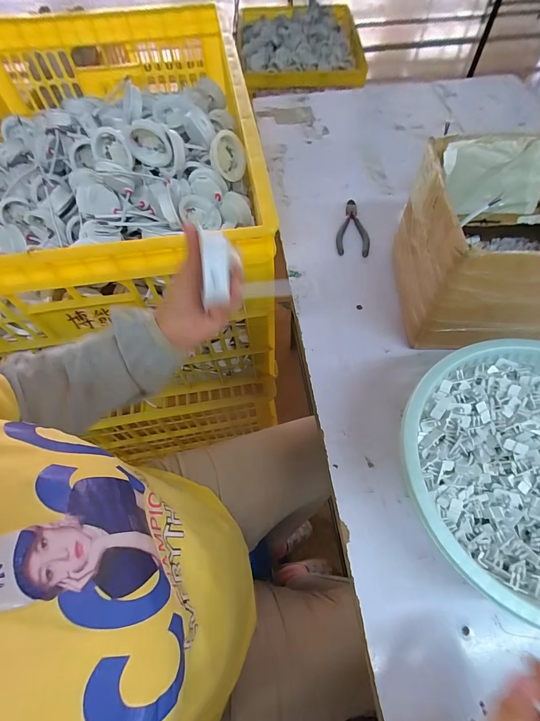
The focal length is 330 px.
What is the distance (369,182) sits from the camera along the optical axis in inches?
25.04

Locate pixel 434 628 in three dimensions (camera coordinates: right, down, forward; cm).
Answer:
(15.4, 25.0, 26.6)

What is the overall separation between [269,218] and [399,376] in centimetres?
28.0

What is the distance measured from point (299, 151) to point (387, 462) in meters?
0.625

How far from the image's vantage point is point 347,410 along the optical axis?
15.41 inches

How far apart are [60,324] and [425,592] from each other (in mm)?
643

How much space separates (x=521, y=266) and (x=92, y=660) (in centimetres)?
43.0

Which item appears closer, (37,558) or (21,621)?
(21,621)

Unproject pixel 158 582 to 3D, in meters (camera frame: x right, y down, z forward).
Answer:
(-0.076, 0.154, 0.211)

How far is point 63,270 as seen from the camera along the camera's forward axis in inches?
19.13

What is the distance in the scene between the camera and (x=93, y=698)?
0.477ft

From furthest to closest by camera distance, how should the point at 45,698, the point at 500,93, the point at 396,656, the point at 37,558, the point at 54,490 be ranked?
the point at 500,93
the point at 396,656
the point at 54,490
the point at 37,558
the point at 45,698

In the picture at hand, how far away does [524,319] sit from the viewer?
14.36 inches

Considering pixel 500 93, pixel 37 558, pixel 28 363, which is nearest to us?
pixel 37 558

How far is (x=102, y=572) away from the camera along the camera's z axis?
0.188 meters

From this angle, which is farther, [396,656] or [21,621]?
[396,656]

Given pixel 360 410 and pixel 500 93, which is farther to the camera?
pixel 500 93

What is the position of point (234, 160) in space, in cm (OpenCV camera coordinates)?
(-6.1, -36.4, 66.9)

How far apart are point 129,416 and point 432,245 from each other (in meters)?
0.734

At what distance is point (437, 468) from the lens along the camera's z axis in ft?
0.923

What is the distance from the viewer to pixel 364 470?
1.149 feet

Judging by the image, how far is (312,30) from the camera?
6.750 feet
